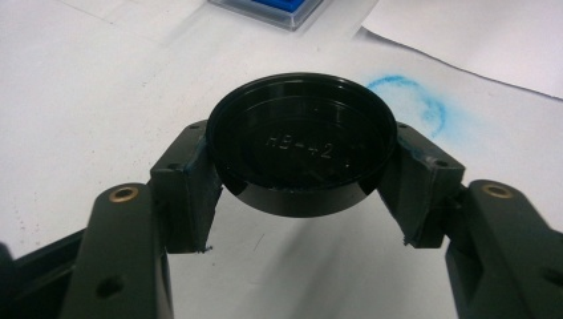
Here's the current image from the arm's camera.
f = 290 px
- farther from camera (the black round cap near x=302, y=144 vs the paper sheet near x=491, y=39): the paper sheet
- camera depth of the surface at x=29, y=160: 17.8 cm
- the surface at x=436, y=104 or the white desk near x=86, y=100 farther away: the white desk near x=86, y=100
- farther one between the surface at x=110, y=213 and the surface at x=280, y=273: the surface at x=280, y=273
